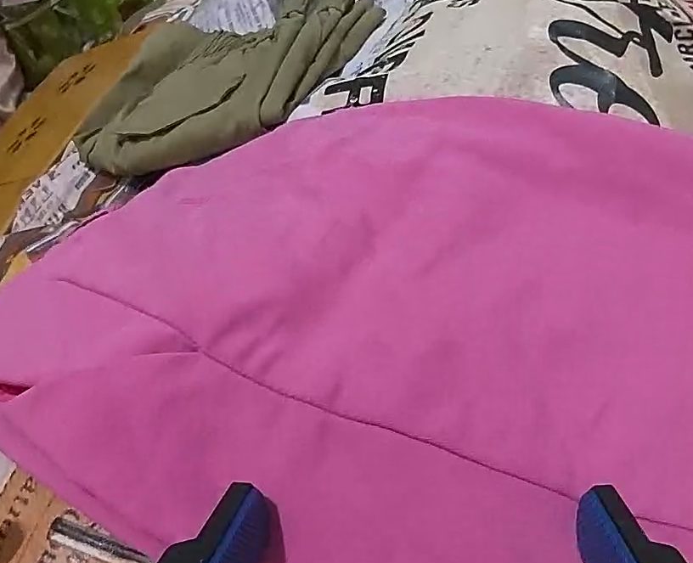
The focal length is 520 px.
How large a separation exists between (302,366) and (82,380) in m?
0.063

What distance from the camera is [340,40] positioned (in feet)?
1.168

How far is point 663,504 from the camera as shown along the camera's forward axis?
0.101 m

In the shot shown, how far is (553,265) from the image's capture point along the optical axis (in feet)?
0.510

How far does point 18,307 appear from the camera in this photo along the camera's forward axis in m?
0.161

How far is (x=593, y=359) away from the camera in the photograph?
0.430ft

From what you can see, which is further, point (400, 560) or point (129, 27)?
point (129, 27)

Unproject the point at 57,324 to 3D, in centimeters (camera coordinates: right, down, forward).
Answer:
(-9.3, 1.0, 15.0)

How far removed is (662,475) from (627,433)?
1.5cm

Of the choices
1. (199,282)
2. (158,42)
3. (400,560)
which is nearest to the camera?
(400,560)

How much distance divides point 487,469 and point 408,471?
1.9cm

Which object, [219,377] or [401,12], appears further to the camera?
[401,12]

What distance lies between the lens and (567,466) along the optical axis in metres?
0.110

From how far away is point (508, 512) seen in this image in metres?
0.104

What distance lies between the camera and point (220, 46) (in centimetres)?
45.0

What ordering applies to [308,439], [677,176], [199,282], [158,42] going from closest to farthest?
[308,439] < [199,282] < [677,176] < [158,42]

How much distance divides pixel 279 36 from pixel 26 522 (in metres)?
0.343

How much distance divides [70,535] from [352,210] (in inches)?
5.10

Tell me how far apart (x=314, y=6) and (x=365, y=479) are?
1.244 feet

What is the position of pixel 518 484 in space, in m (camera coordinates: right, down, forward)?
(0.039, 0.046, 0.108)

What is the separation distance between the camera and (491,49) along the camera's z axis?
257 millimetres

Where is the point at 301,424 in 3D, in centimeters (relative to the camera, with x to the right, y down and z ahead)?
(-1.1, 3.4, 12.2)

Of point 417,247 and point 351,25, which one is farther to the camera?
point 351,25
